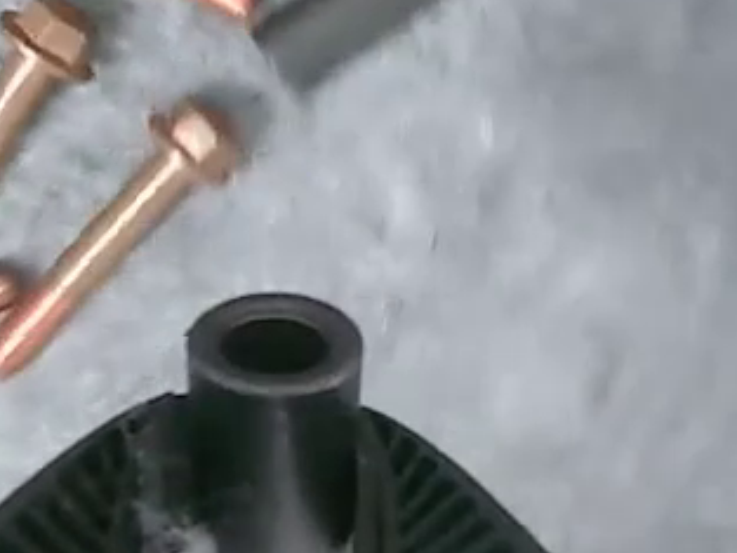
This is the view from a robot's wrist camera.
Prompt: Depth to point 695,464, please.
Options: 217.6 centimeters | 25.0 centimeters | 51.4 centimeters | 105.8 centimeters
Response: 25.0 centimeters

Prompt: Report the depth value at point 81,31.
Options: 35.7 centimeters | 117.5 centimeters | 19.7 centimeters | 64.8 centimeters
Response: 19.7 centimeters

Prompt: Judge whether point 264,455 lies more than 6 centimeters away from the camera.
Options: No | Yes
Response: Yes

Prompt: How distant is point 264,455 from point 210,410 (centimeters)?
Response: 0.7 centimeters

